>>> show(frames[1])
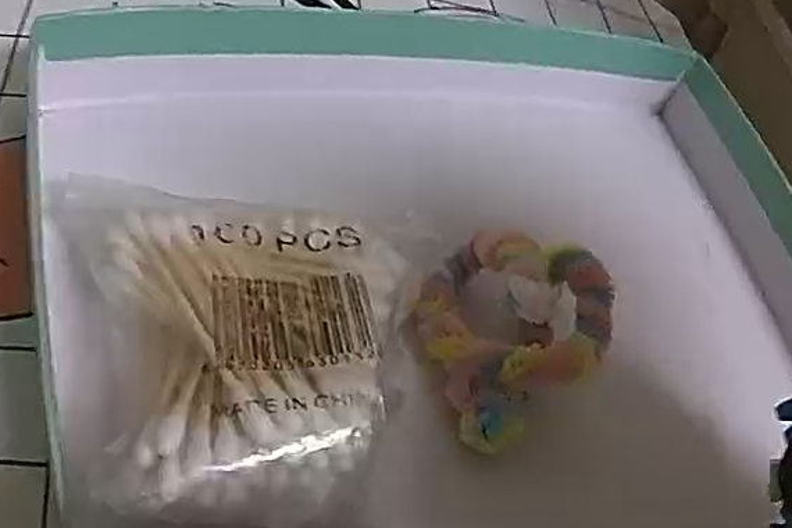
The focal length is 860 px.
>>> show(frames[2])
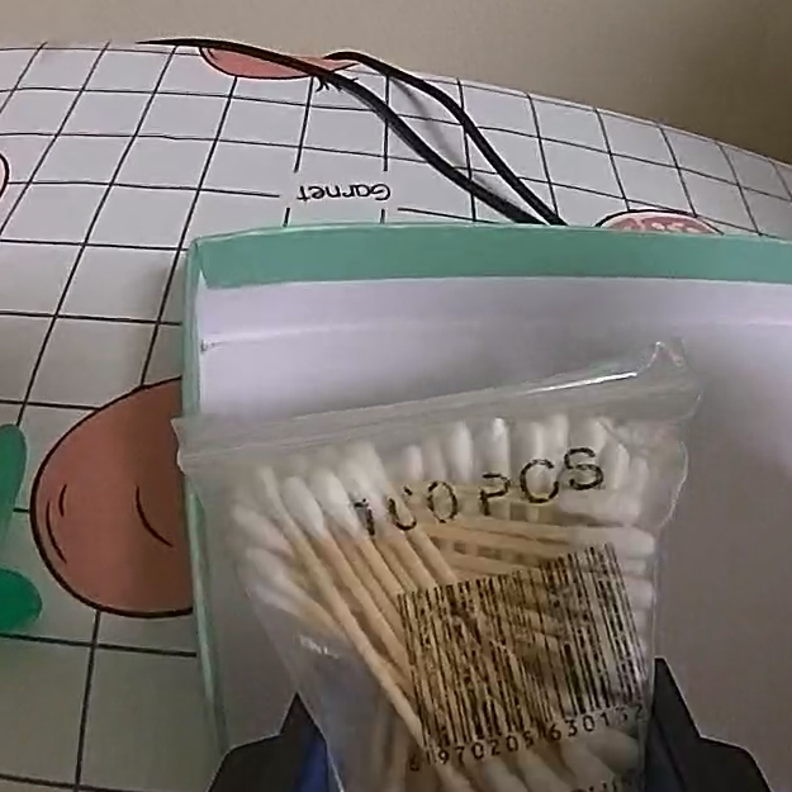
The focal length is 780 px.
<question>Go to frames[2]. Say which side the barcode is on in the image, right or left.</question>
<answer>right</answer>
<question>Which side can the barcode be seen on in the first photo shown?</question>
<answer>left</answer>
